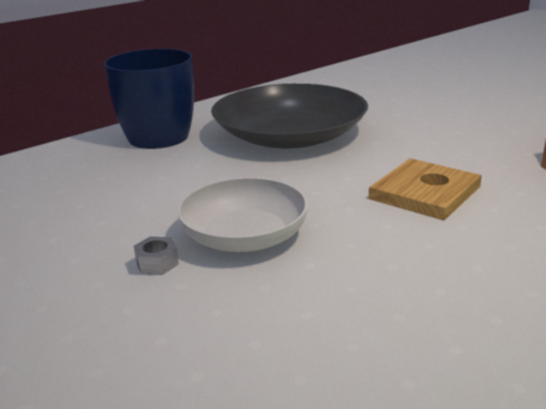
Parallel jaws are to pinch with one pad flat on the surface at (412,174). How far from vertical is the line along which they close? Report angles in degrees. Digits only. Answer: 0
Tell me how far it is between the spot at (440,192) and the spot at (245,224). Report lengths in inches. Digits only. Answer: 5.9
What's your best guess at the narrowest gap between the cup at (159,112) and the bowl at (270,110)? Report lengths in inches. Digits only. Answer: 0.7
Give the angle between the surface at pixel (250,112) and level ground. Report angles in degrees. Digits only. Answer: 34
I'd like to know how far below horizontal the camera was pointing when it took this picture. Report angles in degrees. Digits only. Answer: 27
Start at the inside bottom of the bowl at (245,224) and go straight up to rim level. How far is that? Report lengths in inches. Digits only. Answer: 0.8
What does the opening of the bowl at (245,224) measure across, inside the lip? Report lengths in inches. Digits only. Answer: 3.5
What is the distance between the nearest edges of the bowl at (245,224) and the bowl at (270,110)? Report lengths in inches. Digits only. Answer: 3.0
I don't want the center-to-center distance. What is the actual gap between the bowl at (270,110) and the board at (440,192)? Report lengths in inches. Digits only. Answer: 2.5
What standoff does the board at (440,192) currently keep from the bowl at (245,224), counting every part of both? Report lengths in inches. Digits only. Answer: 2.4
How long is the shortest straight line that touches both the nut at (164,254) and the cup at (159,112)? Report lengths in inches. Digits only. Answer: 7.3
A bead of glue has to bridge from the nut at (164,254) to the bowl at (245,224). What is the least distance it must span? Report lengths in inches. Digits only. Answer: 0.4
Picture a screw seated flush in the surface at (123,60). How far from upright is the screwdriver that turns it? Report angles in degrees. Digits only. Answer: 90
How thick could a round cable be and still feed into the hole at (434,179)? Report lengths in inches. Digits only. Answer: 0.9
